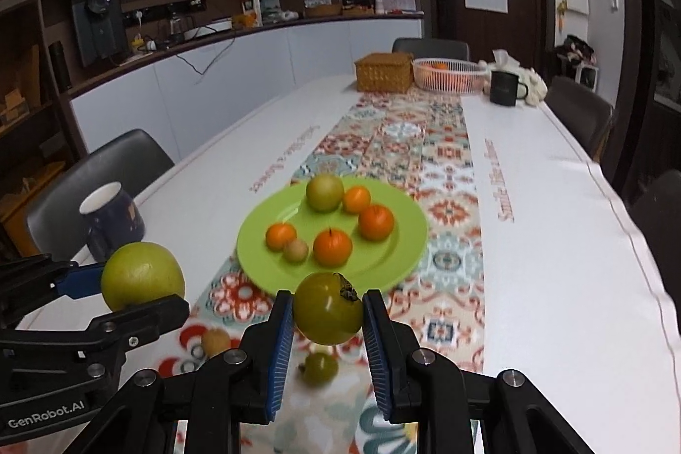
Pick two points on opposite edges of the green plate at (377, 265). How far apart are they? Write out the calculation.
Physical size ≈ 21.6 cm
Edge pixels: (238, 234), (427, 236)
Apparent size = sqrt((427 - 238)^2 + (236 - 234)^2) = 189 px
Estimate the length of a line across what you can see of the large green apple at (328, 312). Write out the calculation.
Physical size ≈ 2.8 cm
Edge pixels: (328, 272), (328, 345)
Apparent size = 345 - 272 = 73 px
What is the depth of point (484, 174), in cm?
44.7
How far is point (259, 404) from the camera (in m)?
0.060
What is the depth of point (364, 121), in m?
0.665
